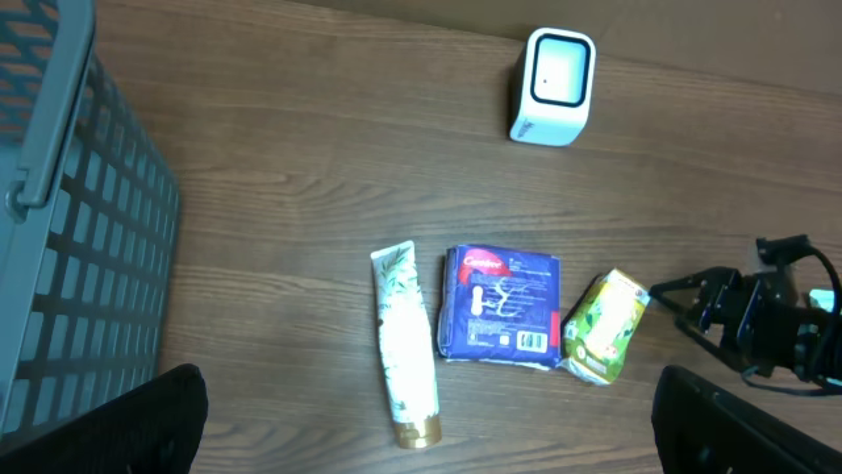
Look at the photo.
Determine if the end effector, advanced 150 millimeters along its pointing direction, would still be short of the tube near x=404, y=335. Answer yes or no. Yes.
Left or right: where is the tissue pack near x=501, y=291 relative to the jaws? right
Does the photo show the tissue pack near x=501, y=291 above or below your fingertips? Above.
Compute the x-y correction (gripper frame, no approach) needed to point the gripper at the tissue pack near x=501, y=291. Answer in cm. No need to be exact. 8 to the right; 18 down
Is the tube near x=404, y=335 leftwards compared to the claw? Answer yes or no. Yes.
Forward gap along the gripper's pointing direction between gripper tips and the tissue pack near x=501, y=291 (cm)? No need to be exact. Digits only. 32
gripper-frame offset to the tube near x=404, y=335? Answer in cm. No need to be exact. 2 to the left; 21 down; 28 forward
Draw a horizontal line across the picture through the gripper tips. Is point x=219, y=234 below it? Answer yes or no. No.
